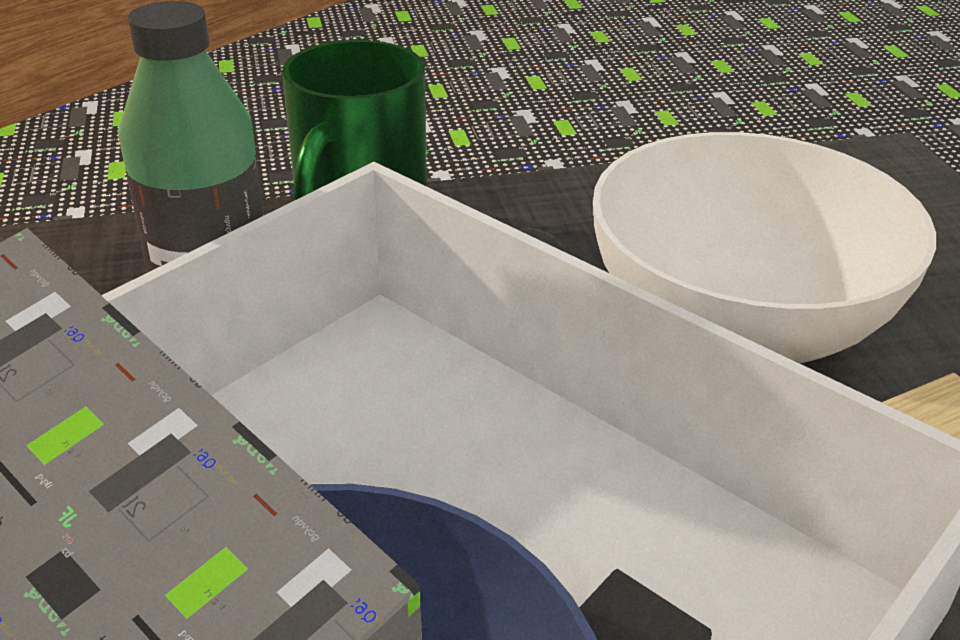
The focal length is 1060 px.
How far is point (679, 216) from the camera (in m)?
0.565
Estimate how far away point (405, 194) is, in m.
0.490
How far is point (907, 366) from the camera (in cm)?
50.6
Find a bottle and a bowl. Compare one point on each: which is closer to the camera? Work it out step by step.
Bottle: at (184, 138), depth: about 43.1 cm
Bowl: at (765, 237), depth: about 56.6 cm
Compare the depths: 43.1 < 56.6
Closer to the camera: bottle
